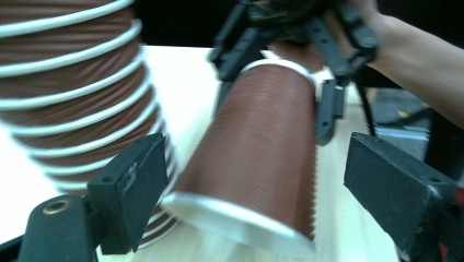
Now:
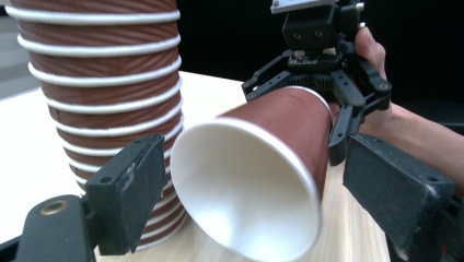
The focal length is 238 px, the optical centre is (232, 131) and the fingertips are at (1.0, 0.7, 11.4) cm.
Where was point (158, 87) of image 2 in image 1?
[123, 90]
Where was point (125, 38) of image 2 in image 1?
[67, 44]
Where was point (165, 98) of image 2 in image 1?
[136, 99]
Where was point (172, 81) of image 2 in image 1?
[138, 78]
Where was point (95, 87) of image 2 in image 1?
[48, 106]
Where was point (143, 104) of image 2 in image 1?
[111, 111]
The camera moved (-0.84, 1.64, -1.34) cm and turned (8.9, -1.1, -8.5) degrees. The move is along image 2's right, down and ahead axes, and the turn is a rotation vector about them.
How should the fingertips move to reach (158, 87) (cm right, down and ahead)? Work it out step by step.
Match in image 1: (123, 90)
Lens distortion: small
Without the rotation = (123, 90) rotated by (-8.9, 1.1, 8.5) degrees = (135, 113)
Parallax in y = 113 - 87 = 26 px
Pixels from centre = 113 - 131 = -18 px
Depth = (focal length * move down - pixels from centre * move ahead) / parallax = (238 * 1.64 - (-18) * (-1.34)) / 26 = (390.32 - 24.12) / 26 = 366.2 / 26 = 14.1 cm
Right of the camera = (x - centre x) * depth / focal length = (158 - 232) * 14.1 / 238 = -4.4 cm
Down from the camera = (y - centre y) * depth / focal length = (87 - 131) * 14.1 / 238 = -2.6 cm
From the fingertips = (right, down, depth) - fingertips = (-4.4, -2.6, 14.1) - (1.0, 0.7, 11.4) = (-5.4, -3.3, 2.7) cm
Between the fingers? no
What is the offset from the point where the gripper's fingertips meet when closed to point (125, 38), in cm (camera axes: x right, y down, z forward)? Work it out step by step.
Match in image 1: (67, 44)
Lens distortion: small
Without the rotation = (67, 44) rotated by (-8.9, 1.1, 8.5) degrees = (93, 63)
Parallax in x = 93 - 125 = -32 px
Pixels from centre = 93 - 232 = -139 px
Depth = (focal length * move right - pixels from centre * move ahead) / parallax = (238 * (-0.84) - (-139) * (-1.34)) / (-32) = (-199.92 - 186.26) / (-32) = -386.18 / (-32) = 12.1 cm
Right of the camera = (x - centre x) * depth / focal length = (125 - 232) * 12.1 / 238 = -5.4 cm
Down from the camera = (y - centre y) * depth / focal length = (38 - 131) * 12.1 / 238 = -4.7 cm
From the fingertips = (right, down, depth) - fingertips = (-5.4, -4.7, 12.1) - (1.0, 0.7, 11.4) = (-6.4, -5.4, 0.7) cm
Between the fingers? no
